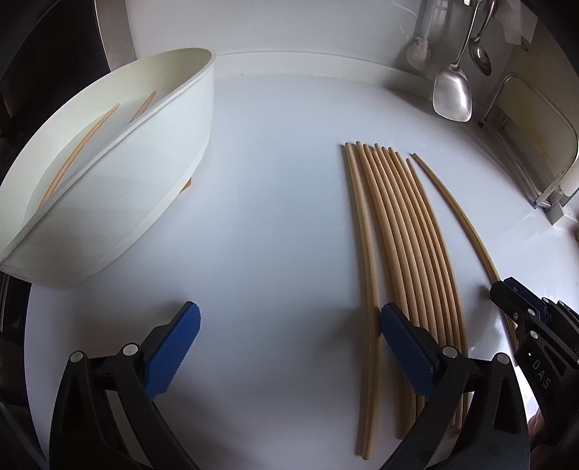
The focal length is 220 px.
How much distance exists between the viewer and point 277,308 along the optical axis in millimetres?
117

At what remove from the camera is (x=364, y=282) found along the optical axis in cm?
12.6

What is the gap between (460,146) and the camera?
222mm

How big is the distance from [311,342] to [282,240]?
0.205 ft

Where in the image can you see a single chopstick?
(460, 217)

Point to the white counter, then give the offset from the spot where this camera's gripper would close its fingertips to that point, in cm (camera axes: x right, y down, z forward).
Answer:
[271,224], offset (-1.1, -4.6, 1.2)

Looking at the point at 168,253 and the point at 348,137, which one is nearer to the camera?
the point at 168,253

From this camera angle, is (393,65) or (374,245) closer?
(374,245)

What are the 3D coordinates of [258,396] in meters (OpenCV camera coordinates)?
(-0.016, 0.079, 0.093)

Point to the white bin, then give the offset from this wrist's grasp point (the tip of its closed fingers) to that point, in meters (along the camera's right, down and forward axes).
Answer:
(119, 203), offset (-0.086, -0.054, -0.043)

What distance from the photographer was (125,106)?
0.19 metres

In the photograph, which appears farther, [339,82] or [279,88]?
[339,82]

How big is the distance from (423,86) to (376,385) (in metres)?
0.44

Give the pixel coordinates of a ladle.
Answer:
[480, 58]

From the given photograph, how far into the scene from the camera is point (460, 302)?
116mm

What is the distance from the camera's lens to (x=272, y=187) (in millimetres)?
157

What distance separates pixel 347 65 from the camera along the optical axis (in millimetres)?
264

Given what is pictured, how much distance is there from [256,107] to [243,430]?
0.936 feet

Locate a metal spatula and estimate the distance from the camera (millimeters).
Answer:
[452,94], 209 millimeters

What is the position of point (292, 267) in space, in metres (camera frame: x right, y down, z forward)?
(0.002, 0.015, 0.129)

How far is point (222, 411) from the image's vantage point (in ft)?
0.28

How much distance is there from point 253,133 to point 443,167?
20.2 cm
